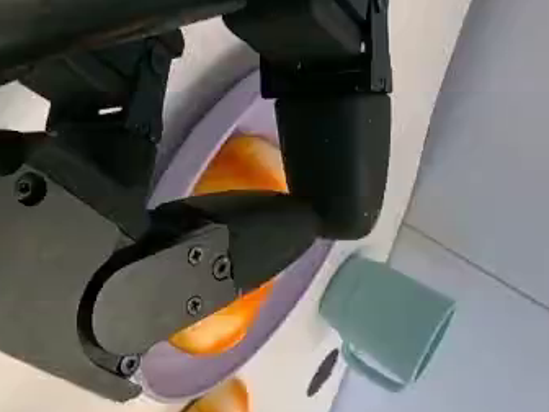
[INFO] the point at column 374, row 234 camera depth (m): 0.58
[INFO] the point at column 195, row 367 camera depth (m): 0.36
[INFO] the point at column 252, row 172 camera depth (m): 0.29
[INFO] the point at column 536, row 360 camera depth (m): 0.58
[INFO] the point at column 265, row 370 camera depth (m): 0.51
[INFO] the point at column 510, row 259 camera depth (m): 0.57
